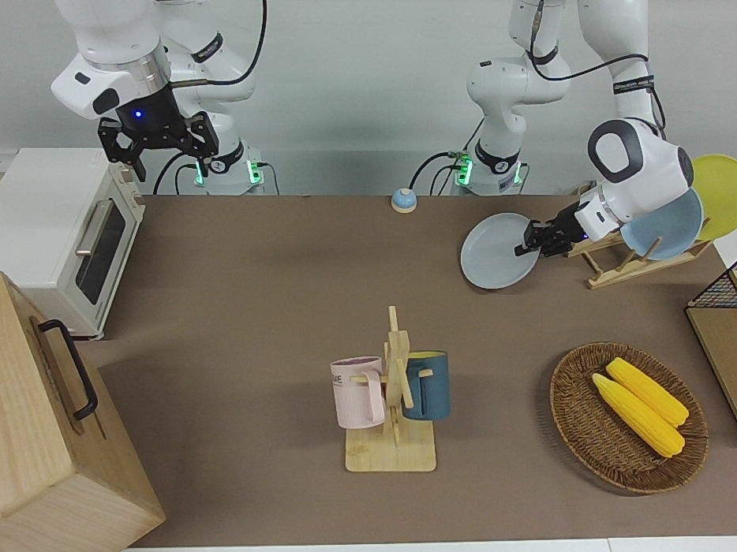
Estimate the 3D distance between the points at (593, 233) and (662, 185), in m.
0.130
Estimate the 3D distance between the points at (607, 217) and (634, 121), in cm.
16.9
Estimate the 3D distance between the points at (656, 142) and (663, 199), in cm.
9.8
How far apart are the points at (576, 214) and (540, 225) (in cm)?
10.4
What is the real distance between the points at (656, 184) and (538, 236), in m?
0.248
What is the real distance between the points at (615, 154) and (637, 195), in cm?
8.3
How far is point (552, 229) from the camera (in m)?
0.975
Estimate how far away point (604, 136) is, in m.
0.858
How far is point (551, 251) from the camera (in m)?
1.051
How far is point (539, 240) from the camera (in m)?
1.019
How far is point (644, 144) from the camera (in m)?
0.832
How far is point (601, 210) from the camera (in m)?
0.891
